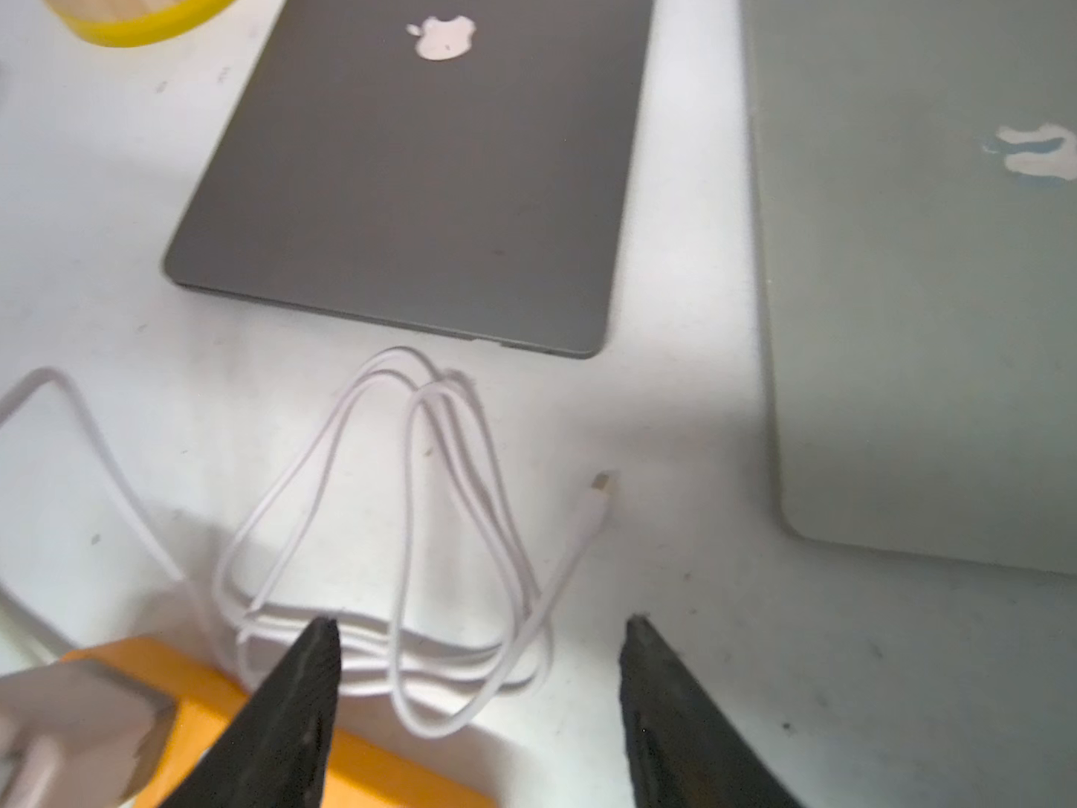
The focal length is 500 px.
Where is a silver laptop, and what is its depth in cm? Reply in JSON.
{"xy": [409, 192], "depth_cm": 23.7}
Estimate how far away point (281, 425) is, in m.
0.22
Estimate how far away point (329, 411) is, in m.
0.22
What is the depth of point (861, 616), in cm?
17.0
